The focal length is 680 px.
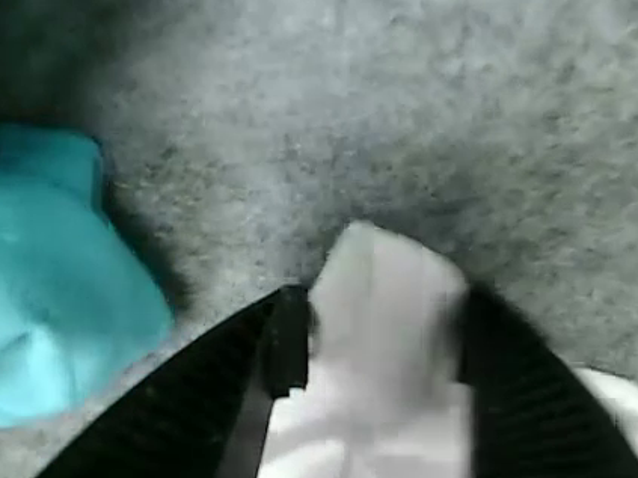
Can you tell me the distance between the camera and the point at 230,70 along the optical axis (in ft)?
0.330

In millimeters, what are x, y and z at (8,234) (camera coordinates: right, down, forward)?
(-40, -1, 90)

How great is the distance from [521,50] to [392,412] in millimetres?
68

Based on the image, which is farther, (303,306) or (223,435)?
(303,306)

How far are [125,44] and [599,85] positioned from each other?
7.0cm

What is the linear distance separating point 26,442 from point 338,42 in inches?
3.93

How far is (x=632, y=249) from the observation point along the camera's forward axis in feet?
0.381

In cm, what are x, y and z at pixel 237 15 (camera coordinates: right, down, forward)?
(-1.2, -3.2, 9.6)

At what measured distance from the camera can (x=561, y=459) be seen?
87 mm

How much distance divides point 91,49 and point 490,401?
0.076 metres

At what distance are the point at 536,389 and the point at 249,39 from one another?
0.065m

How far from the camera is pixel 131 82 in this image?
10.1cm

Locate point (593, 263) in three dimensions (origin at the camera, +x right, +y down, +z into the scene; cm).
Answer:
(4.7, 0.4, 11.7)

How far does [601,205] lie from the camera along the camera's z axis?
0.112m

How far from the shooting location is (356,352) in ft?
0.401

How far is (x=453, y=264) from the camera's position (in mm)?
118

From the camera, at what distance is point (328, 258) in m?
0.117

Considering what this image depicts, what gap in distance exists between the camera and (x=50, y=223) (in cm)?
9.4

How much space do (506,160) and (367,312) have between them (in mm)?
35

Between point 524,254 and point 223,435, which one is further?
point 524,254
